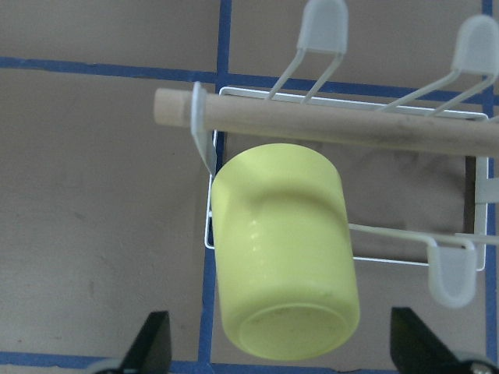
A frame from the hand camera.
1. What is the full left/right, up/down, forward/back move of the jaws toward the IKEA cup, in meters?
You'd move 0.002 m to the right, 0.033 m up and 0.007 m back.
